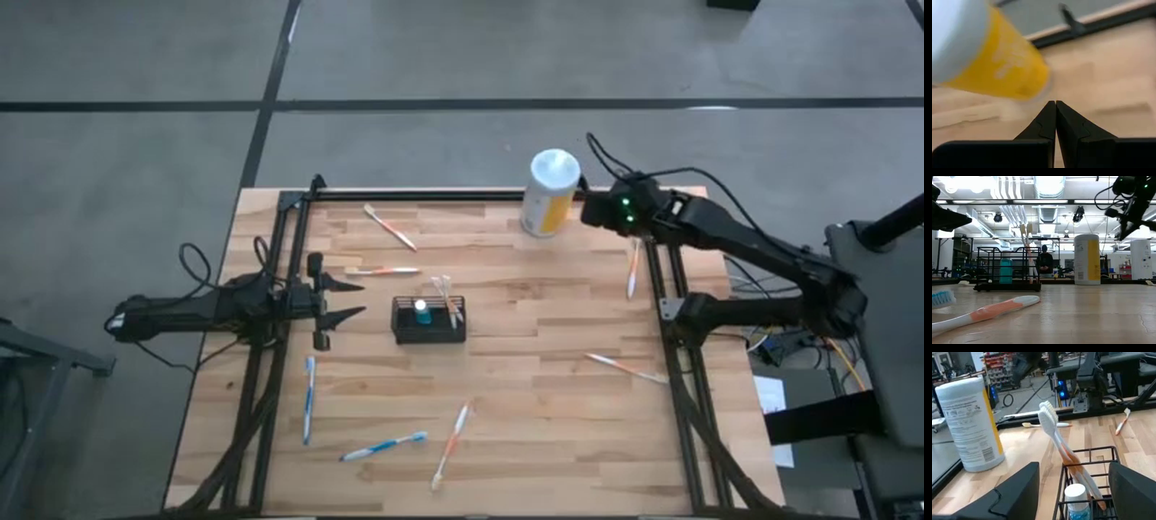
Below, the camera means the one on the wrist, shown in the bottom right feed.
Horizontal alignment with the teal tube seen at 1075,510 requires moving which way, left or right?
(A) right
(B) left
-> A
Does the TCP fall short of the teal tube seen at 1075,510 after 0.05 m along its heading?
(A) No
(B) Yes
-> B
